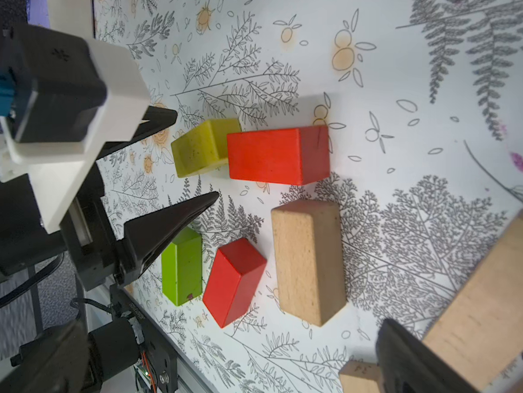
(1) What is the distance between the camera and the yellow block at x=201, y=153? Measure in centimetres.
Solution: about 22.3cm
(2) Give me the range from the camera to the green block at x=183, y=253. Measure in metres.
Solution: about 0.277m
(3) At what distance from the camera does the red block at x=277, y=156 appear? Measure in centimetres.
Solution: about 16.6cm
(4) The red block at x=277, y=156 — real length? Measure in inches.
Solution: about 2.5in
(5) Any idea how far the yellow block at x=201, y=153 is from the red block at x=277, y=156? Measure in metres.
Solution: about 0.074m
